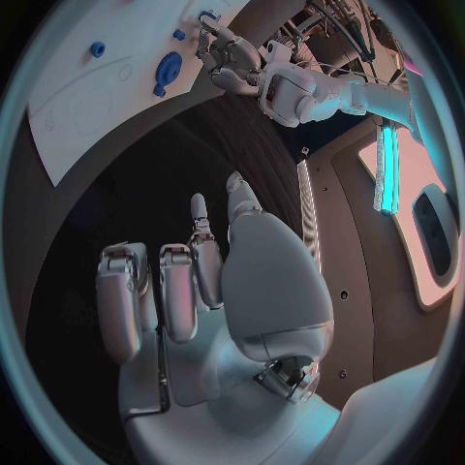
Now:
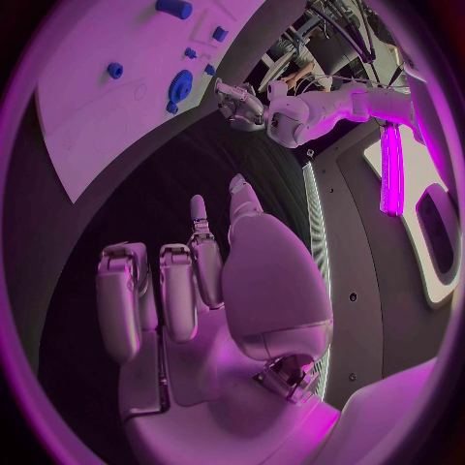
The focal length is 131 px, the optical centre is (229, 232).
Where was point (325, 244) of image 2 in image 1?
[318, 242]
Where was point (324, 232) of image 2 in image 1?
[316, 229]
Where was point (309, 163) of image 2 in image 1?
[303, 161]
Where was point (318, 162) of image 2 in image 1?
[312, 160]
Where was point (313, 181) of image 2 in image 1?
[307, 179]
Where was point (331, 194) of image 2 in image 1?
[325, 192]
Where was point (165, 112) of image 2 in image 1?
[152, 95]
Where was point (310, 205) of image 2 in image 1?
[303, 203]
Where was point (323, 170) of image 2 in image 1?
[317, 168]
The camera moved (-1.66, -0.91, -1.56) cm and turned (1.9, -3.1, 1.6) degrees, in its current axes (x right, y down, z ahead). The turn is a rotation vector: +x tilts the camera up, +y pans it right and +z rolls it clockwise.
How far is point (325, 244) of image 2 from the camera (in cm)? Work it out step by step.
Same point in image 1: (318, 242)
Lens distortion: too large to triangulate
Depth by eye ≈ 138.9 cm
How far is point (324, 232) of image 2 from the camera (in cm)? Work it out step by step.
Same point in image 1: (316, 229)
Lens distortion: too large to triangulate
Depth by eye ≈ 150.1 cm
